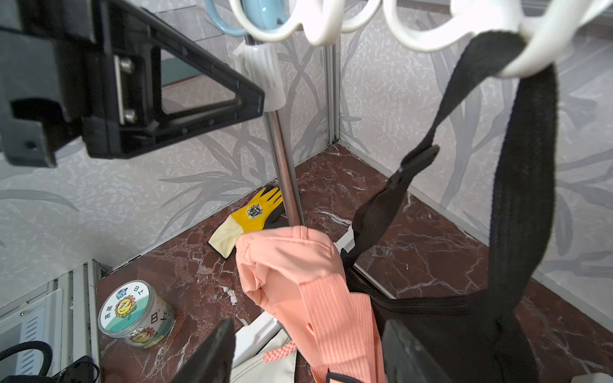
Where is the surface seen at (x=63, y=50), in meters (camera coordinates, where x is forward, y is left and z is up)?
(0.092, 0.092, 0.050)

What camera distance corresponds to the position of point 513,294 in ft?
0.51

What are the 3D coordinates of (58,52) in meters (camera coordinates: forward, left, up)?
(0.090, 0.092, 0.048)

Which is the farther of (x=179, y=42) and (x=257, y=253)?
(x=257, y=253)

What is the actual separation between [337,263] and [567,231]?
449 millimetres

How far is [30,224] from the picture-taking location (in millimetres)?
477

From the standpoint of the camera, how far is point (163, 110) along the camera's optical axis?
0.15 meters

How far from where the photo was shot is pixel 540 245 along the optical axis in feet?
0.41

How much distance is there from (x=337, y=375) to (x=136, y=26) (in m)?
0.25

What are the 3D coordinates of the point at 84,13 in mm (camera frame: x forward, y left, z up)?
(92, 85, 63)

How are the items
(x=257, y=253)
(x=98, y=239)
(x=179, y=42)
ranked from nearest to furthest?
(x=179, y=42)
(x=257, y=253)
(x=98, y=239)

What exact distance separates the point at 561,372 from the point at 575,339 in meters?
0.06

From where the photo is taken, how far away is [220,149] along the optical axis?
62.8cm

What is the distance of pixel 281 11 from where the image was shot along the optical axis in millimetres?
159

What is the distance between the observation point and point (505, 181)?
118mm

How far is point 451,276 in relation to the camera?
1.540 ft

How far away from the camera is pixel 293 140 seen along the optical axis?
0.75 metres

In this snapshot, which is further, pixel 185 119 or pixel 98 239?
pixel 98 239

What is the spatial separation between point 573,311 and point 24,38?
68.2 cm

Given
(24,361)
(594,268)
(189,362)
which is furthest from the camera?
(24,361)

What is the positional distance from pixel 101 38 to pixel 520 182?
19.2cm

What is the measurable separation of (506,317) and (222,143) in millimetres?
606

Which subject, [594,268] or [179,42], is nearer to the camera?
[179,42]
